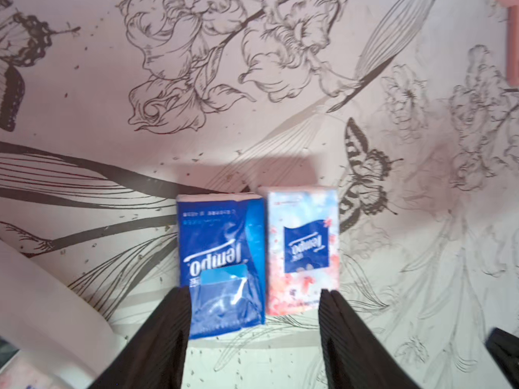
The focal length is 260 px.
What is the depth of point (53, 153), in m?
0.141
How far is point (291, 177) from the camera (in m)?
0.186
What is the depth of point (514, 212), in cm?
26.5
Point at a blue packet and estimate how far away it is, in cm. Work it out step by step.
Location: (221, 220)
Endpoints: (180, 267), (264, 264)
Size in the image = √((264 - 180)² + (267 - 264)²) = 84 px
Actual size ≈ 4.7 cm
Depth = focal length × actual size / size in the image = 260 × 4.7 / 84 = 14.5 cm
